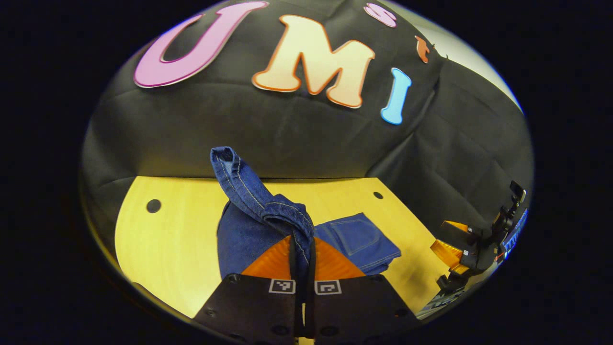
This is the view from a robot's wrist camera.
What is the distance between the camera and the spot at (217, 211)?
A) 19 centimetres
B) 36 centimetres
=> B)
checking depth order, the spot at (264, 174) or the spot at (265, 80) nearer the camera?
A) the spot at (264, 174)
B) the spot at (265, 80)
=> B)
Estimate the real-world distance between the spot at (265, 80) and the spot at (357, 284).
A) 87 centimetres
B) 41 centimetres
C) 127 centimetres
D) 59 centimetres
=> B)
